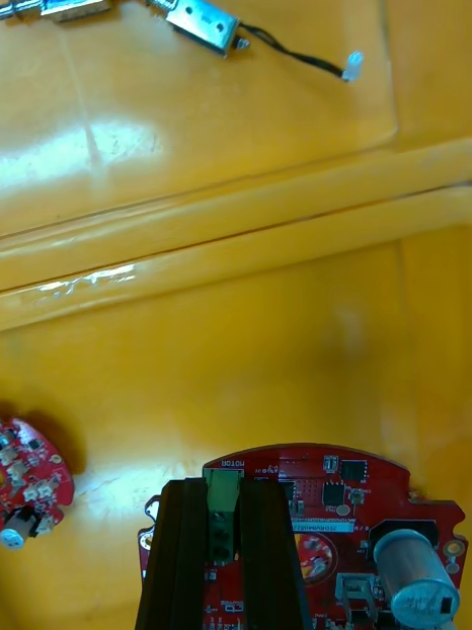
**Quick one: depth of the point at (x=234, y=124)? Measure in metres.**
0.196

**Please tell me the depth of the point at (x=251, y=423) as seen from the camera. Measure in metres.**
0.248

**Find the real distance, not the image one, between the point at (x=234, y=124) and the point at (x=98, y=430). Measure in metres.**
0.192

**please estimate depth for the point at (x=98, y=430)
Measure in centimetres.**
24.3

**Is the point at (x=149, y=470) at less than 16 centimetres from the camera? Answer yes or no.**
no

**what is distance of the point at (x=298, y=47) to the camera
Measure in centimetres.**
18.8

